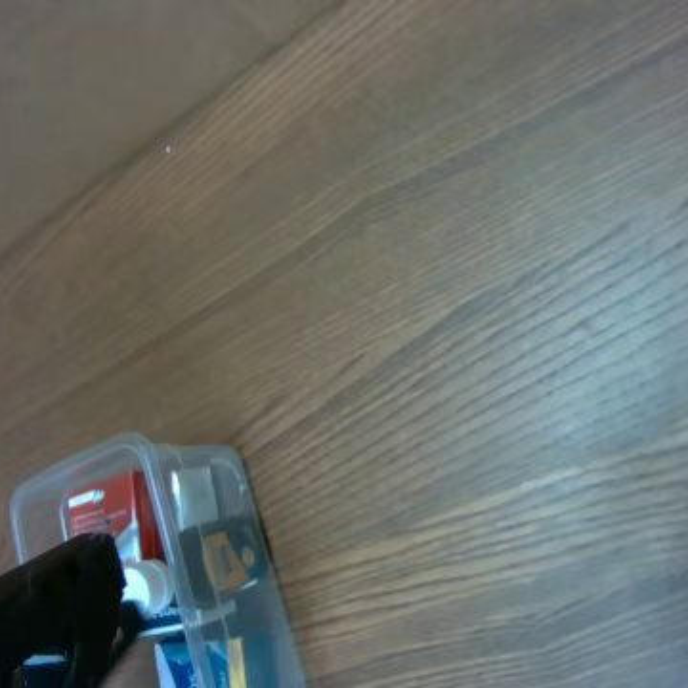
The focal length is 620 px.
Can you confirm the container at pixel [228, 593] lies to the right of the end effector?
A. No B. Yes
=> A.
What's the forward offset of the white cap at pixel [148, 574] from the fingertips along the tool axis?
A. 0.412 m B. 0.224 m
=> B.
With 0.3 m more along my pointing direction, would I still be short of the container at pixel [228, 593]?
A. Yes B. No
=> B.
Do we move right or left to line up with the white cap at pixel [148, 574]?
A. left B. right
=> A.
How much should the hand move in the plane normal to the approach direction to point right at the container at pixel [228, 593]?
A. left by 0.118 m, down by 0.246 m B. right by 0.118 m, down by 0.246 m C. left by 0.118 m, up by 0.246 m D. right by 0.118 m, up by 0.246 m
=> A.
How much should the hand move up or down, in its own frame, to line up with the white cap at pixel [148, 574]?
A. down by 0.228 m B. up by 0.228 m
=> A.
